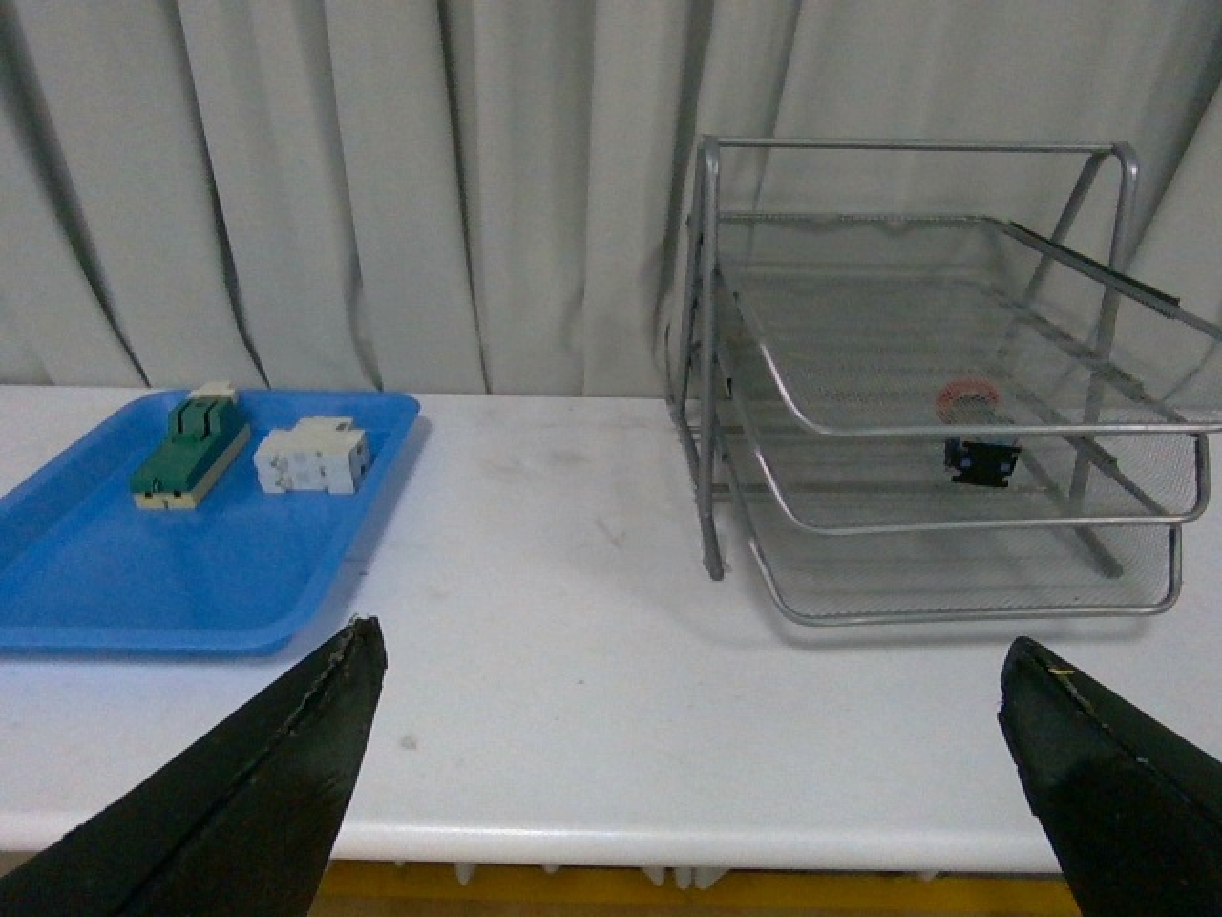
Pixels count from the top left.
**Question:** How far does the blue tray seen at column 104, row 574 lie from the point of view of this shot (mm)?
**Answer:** approximately 512 mm

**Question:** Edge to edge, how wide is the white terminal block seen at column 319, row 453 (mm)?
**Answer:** approximately 83 mm

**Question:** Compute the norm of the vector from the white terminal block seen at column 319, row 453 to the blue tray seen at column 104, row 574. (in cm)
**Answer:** approximately 16.1 cm

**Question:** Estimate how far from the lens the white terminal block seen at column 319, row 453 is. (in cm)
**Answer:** approximately 56.6 cm

